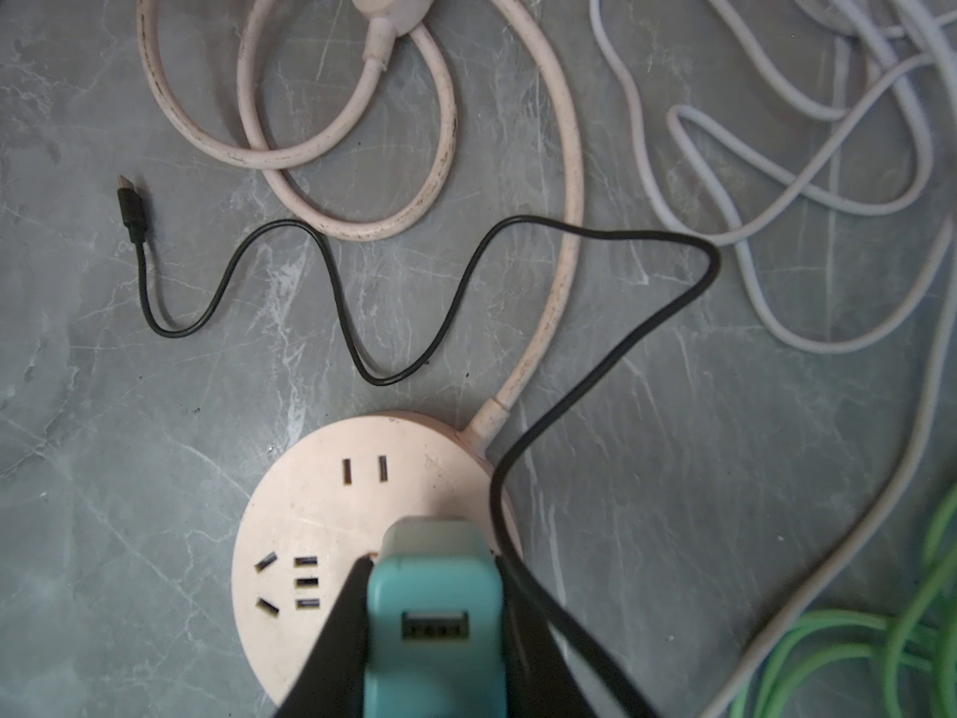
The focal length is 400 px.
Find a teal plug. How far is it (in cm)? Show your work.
Location: (436, 669)
Edges: (368, 617), (502, 617)
Span in the image = 502 - 368 = 134 px
Physical span: about 2.5 cm
Depth = focal length * physical span / span in the image = 400 * 2.5 / 134 = 7.5 cm
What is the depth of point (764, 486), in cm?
14.9
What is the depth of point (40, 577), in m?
0.179
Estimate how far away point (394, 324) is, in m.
0.171
